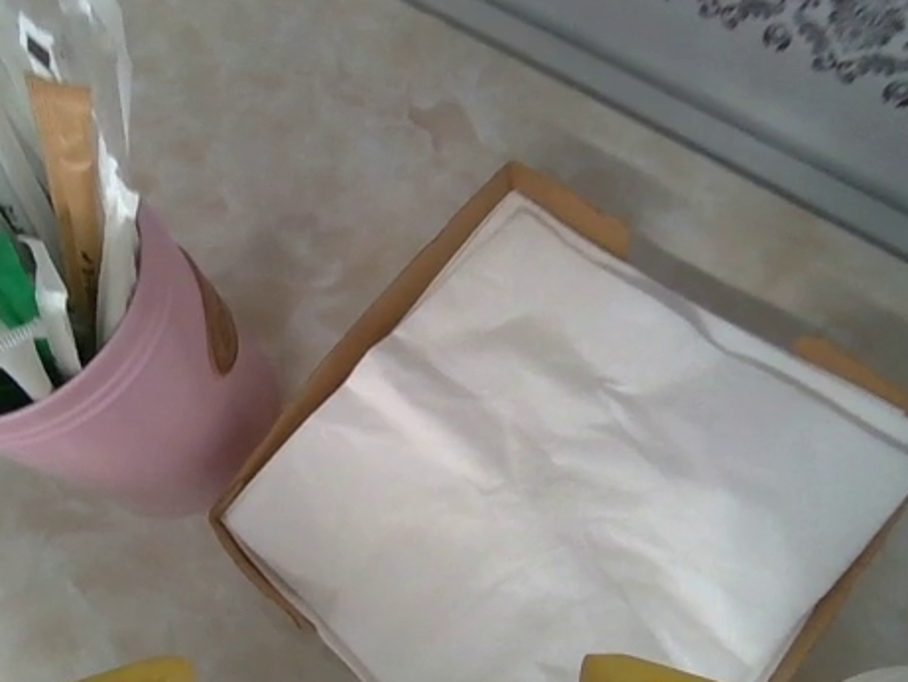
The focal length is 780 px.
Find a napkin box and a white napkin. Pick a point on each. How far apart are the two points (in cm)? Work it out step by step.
Napkin box: at (593, 225), depth ≈ 34.5 cm
White napkin: at (568, 466), depth ≈ 31.5 cm
Gap across the image ≈ 10.6 cm
Depth gap = 34.5 - 31.5 = 3.0 cm
Straight-line distance = √(gap across the image² + depth gap²) = √(10.6² + 3.0²) = 11.0 cm
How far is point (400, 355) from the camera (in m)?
0.337
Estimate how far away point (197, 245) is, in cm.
42.5
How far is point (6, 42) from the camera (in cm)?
19.2
